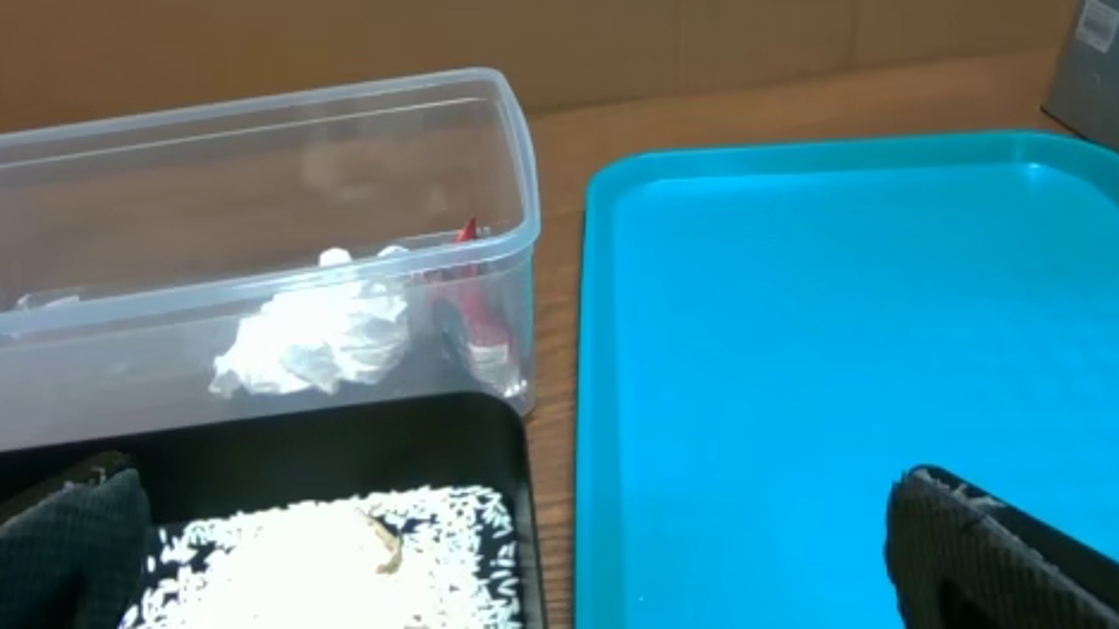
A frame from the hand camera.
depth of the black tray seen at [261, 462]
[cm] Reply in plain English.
The black tray seen at [261, 462] sits 28.9 cm from the camera.
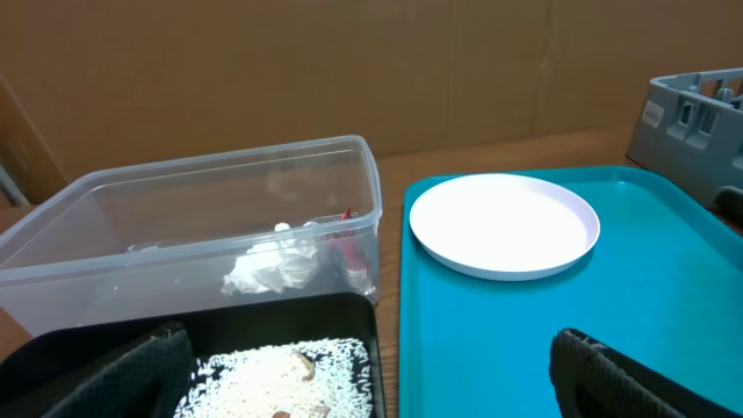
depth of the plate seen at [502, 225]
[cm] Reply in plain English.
The plate seen at [502, 225] sits 40.6 cm from the camera.
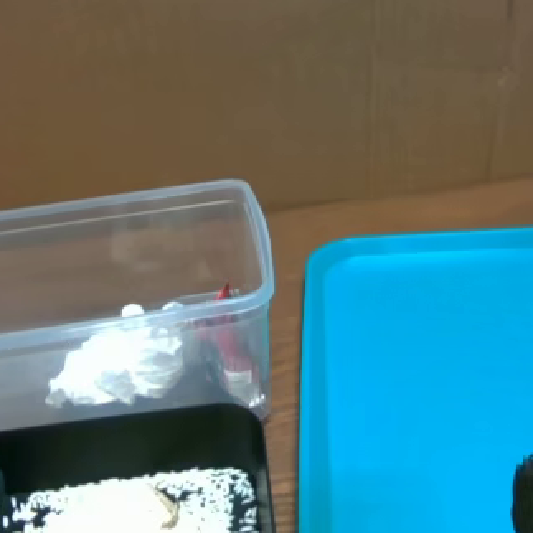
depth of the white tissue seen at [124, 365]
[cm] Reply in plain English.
The white tissue seen at [124, 365] sits 28.4 cm from the camera.
